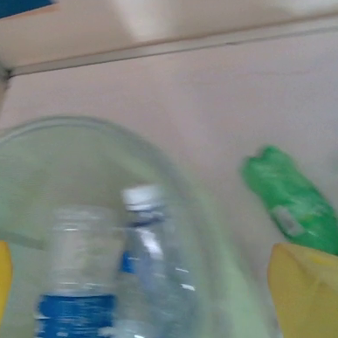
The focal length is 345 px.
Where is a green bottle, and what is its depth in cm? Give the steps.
Position in the image: (294, 203)
Edge pixels: (275, 223), (317, 190)
Apparent span = sqrt((317 - 275)^2 + (223 - 190)^2) = 53 px
Actual span: about 5.8 cm
Distance from the camera = focal length * actual span / apparent span = 345 * 5.8 / 53 = 37.8 cm
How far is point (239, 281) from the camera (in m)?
0.16
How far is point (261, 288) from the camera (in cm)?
40.2
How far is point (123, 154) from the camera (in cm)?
24.7
